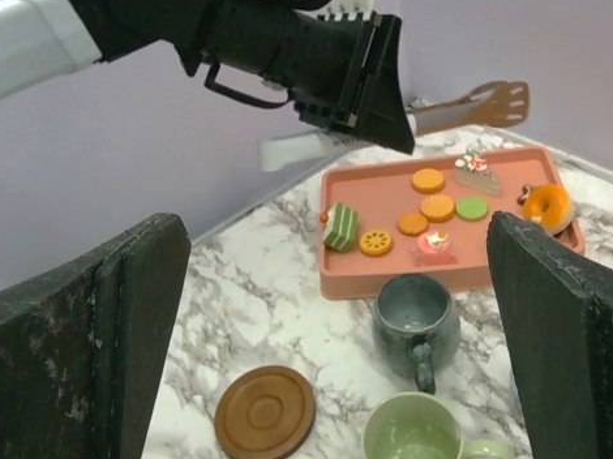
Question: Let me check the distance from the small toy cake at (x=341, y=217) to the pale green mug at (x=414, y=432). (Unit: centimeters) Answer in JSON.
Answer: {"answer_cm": 30.8}

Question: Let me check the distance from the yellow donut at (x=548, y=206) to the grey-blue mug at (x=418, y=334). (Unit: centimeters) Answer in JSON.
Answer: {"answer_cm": 28.1}

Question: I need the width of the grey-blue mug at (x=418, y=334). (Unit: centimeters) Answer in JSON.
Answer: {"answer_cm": 9.7}

